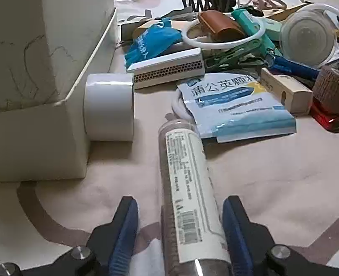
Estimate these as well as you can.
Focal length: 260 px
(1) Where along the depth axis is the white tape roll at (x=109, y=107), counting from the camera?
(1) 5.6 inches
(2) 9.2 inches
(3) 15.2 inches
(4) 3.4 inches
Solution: 1
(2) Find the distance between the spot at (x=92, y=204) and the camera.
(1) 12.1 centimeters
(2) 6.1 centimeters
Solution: 1
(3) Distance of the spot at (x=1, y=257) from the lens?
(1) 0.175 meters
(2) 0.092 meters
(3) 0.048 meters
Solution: 2
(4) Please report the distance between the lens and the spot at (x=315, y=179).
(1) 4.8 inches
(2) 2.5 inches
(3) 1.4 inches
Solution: 1
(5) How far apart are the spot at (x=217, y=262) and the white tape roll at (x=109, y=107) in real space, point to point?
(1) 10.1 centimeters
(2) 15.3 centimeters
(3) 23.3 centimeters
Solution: 1
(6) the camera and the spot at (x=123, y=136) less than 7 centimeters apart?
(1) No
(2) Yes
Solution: 1
